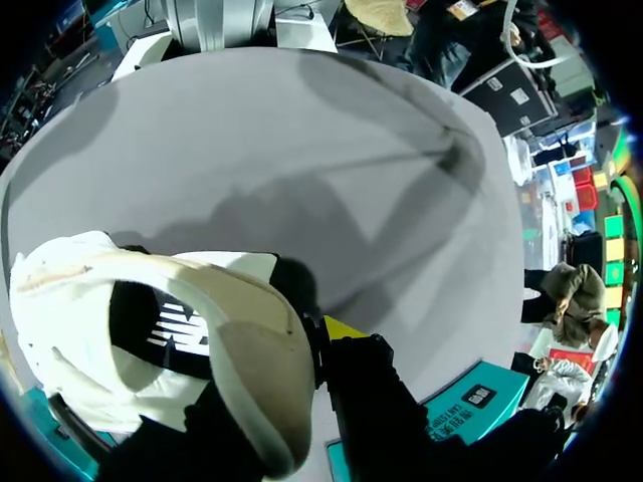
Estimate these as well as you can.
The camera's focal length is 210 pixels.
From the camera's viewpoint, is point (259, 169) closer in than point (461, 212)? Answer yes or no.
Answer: Yes.
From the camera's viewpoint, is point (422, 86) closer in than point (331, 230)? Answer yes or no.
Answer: No.
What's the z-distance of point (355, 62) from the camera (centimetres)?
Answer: 26.3
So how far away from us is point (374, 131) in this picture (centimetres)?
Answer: 25.7
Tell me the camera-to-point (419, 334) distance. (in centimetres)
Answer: 25.3
